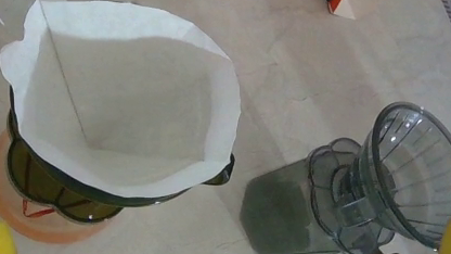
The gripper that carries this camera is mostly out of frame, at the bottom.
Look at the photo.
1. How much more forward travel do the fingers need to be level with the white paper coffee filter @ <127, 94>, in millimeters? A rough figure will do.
142 mm
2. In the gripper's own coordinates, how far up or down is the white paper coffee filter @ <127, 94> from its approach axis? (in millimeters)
down by 39 mm
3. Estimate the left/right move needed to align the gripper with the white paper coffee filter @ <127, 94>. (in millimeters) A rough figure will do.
left by 54 mm
